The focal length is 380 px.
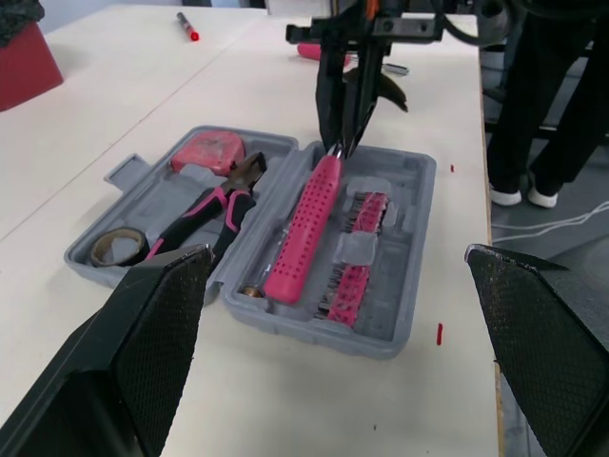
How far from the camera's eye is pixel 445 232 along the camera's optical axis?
0.967 feet

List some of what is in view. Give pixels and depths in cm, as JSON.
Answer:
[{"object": "tape roll", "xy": [119, 246], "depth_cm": 28.1}, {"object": "bit rack", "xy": [355, 259], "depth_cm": 25.6}]

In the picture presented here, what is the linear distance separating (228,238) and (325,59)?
14.8cm

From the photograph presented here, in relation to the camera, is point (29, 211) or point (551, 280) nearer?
point (551, 280)

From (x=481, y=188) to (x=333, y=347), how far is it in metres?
0.211

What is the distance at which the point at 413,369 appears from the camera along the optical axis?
214 mm

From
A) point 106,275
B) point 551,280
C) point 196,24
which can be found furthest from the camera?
point 196,24

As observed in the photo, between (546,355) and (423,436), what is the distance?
0.487 ft

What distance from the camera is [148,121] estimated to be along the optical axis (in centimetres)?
44.2

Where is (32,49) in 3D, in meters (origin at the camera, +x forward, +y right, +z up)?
(0.485, -0.354, 0.231)

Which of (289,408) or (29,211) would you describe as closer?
(289,408)

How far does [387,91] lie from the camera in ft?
1.081

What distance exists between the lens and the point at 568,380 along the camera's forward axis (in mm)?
63

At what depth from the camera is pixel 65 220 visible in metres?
0.316

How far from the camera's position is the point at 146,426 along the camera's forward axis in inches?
2.52

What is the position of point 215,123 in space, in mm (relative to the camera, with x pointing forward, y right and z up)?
(427, -102, 118)

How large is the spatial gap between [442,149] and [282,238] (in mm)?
206

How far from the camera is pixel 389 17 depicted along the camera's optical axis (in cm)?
23.4
